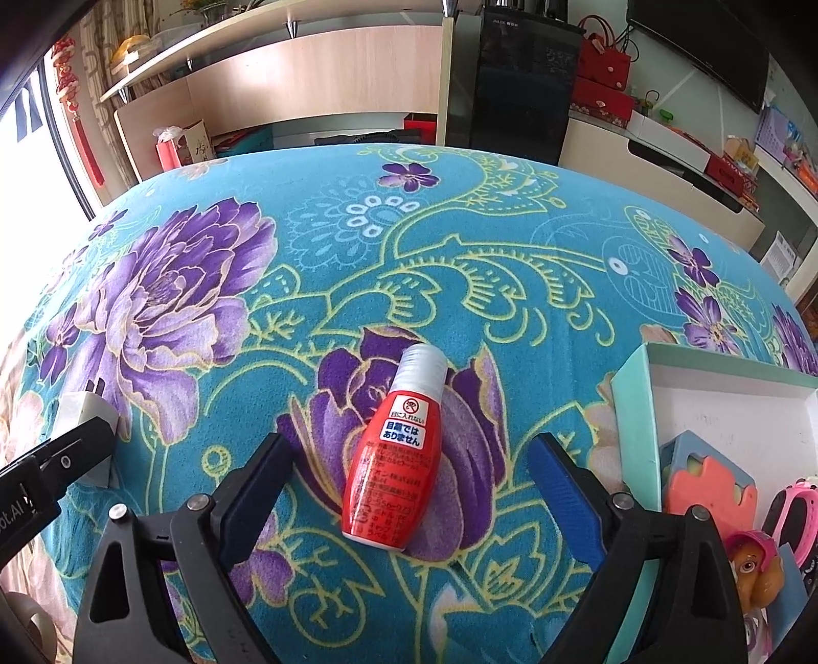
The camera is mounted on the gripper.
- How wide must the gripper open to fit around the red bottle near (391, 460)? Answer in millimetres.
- About 26 millimeters
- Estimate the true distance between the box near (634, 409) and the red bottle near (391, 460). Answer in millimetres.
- About 95 millimeters
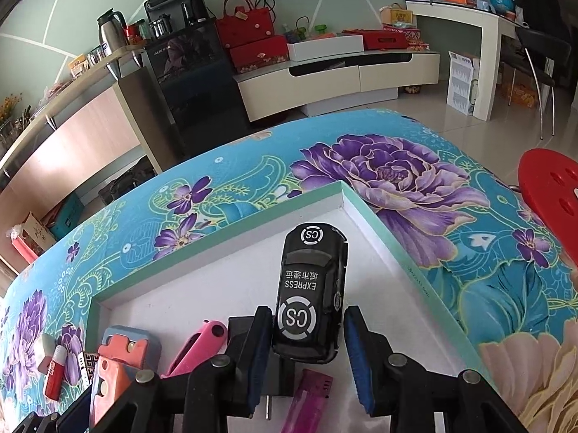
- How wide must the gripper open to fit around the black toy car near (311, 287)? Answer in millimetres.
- About 31 millimeters
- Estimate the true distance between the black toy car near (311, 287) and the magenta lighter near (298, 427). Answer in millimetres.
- About 93 millimeters
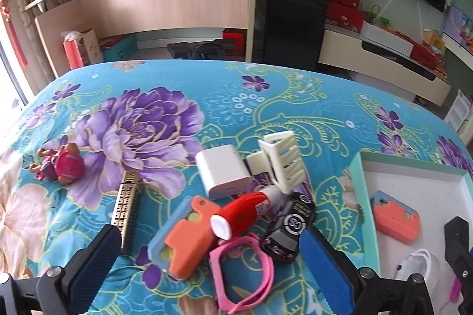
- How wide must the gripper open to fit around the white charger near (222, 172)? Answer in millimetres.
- About 44 millimeters
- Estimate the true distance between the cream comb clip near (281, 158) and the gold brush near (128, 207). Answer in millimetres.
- About 141 millimeters
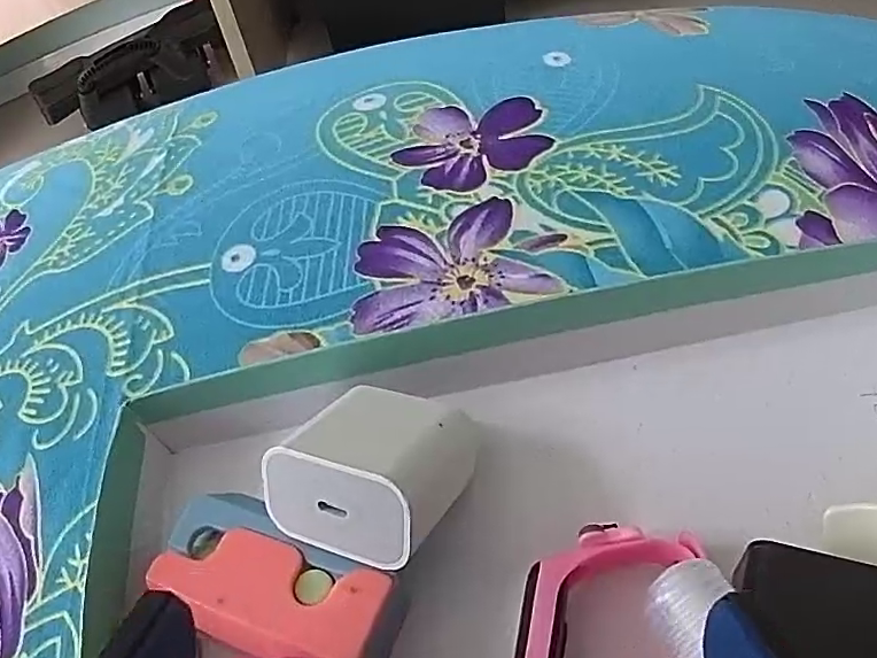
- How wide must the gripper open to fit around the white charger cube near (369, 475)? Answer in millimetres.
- About 47 millimeters
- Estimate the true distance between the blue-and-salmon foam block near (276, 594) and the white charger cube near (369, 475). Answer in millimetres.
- About 43 millimeters
